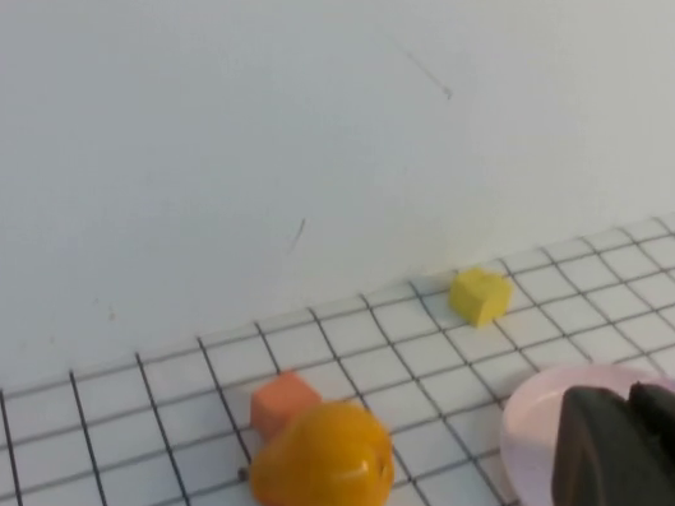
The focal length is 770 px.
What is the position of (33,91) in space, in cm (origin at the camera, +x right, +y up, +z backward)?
(-17.3, 9.2, -44.1)

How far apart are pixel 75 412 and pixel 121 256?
11.9cm

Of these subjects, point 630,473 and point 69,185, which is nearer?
point 630,473

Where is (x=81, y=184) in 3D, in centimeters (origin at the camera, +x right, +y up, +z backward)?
(-16.3, 4.4, -49.2)

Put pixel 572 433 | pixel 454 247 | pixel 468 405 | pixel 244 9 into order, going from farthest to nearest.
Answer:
pixel 454 247
pixel 468 405
pixel 244 9
pixel 572 433

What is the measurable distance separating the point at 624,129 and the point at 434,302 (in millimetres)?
235

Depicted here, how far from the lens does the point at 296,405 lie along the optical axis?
0.53 meters

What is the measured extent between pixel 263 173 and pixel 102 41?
0.499 ft

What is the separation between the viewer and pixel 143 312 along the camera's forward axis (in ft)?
1.91

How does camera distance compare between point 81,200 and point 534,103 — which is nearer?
point 81,200

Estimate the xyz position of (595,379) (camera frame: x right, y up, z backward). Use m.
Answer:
(0.198, -0.097, -0.604)

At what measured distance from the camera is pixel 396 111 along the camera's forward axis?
57.4 centimetres

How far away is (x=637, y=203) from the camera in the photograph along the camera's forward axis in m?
0.80

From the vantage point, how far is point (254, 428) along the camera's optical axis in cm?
55.4

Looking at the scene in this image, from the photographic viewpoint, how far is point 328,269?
2.122 ft

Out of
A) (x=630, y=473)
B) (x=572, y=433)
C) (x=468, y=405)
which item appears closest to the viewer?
(x=630, y=473)

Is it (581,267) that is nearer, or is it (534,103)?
(534,103)

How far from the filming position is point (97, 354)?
0.59 m

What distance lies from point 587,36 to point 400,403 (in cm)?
32.2

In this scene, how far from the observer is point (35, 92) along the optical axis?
0.44m

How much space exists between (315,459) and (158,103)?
0.777ft

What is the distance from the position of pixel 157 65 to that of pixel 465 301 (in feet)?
1.11

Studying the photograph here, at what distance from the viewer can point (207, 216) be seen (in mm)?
554
